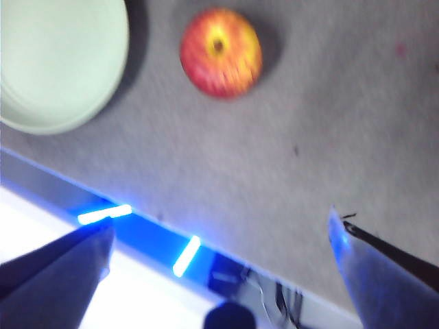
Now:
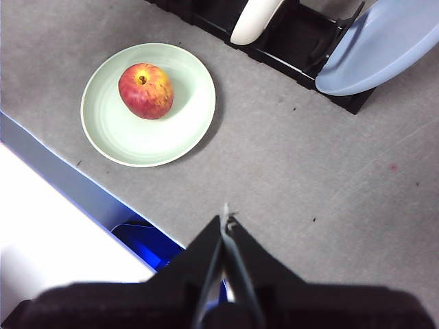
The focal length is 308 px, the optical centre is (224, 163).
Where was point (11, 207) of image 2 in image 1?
out of view
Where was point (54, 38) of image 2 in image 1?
out of view
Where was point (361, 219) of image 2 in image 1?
[358, 138]
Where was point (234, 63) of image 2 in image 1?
out of view
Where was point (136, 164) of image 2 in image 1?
[54, 128]
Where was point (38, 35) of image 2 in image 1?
out of view
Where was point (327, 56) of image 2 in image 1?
out of view
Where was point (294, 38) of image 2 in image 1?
out of view
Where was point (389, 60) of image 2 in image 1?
out of view
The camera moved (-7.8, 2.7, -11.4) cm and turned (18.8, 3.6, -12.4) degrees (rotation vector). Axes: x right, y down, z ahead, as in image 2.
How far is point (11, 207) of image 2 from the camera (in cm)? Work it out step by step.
Same point in image 1: out of view, so can't triangulate
Depth ≈ 44.3 cm
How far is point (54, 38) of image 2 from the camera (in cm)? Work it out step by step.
Same point in image 1: out of view, so can't triangulate
Depth ≈ 52.4 cm
